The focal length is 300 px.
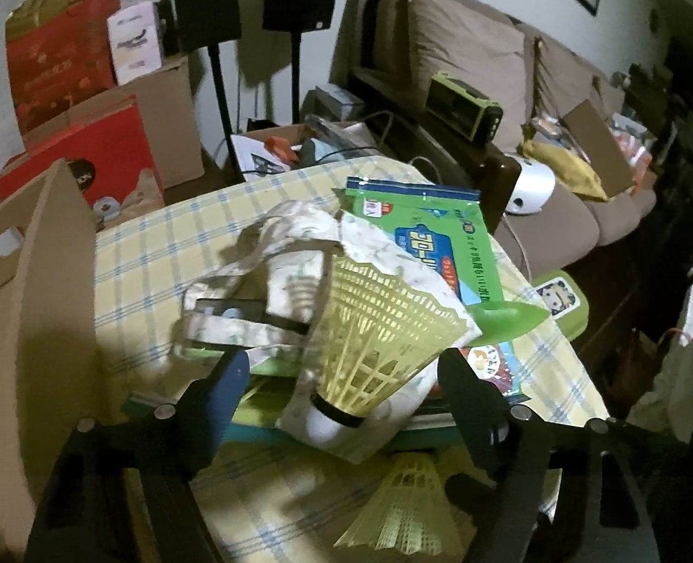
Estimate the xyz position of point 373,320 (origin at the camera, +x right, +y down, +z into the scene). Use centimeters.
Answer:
(1.2, 1.8, 13.4)

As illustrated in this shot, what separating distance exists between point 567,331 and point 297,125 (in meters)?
0.842

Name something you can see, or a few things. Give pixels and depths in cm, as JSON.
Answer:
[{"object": "worktop", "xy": [160, 251], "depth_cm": 22.9}, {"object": "yellow shuttlecock", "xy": [374, 343], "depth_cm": 13.1}]

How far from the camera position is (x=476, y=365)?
0.181 meters

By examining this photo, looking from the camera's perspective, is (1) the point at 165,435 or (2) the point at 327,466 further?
(2) the point at 327,466

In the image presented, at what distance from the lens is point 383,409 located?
0.444 ft

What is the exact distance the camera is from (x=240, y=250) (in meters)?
0.236

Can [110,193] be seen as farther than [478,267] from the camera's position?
Yes

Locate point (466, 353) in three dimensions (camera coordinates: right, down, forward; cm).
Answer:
(8.0, 4.8, 18.5)

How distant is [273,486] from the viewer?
5.38 inches

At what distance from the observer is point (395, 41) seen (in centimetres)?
65.9

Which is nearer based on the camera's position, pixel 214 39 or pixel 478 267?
pixel 478 267

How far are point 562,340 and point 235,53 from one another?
3.374 feet

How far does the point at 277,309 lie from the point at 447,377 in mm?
81

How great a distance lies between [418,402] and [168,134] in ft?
2.009

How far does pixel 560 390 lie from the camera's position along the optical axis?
0.180 meters

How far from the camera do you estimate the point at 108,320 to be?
0.183 m

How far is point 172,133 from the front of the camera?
0.467m
